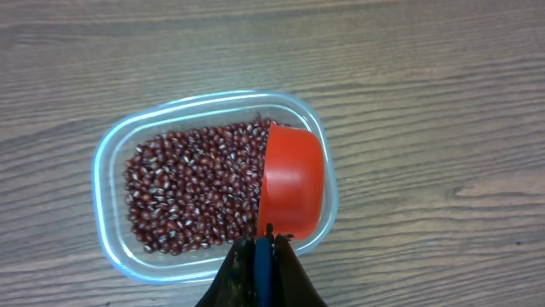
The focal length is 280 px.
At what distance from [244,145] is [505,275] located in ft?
0.898

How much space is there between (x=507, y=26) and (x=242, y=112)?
0.307 meters

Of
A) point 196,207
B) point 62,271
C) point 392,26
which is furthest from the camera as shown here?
point 392,26

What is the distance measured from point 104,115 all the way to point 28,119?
67 mm

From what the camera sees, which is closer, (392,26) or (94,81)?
(94,81)

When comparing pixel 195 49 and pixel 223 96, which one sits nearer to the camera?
pixel 223 96

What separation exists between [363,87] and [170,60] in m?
0.190

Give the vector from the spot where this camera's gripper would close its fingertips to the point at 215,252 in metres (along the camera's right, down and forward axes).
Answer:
(-0.043, 0.045, 0.123)

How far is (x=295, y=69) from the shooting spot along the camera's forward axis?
272mm

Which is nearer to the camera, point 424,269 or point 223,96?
point 223,96

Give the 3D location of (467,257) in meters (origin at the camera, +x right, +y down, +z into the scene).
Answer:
(0.186, 0.099, 0.259)

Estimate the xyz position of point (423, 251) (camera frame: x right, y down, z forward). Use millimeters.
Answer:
(144, 93, 257)

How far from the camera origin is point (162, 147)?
0.695ft

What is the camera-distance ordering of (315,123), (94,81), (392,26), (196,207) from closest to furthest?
(315,123) → (196,207) → (94,81) → (392,26)

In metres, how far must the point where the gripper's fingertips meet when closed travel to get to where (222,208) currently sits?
0.128

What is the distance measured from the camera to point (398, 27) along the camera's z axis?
285mm

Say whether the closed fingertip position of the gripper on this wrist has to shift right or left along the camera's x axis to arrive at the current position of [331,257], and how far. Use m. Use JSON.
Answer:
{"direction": "right", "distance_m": 0.056}

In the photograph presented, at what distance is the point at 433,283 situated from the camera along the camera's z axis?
254 mm

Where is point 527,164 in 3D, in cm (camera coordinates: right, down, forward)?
(25.8, 1.2, 27.5)

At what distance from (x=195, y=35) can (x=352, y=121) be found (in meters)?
0.175

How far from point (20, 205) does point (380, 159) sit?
32.7 cm

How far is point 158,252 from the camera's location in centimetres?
19.9

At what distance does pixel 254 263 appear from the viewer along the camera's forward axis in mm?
75

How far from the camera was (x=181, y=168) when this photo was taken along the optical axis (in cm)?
21.4

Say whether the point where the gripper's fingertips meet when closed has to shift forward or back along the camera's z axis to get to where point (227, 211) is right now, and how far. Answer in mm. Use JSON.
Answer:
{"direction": "forward", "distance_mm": 123}

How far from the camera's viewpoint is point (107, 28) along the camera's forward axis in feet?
0.869

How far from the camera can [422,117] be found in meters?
0.274
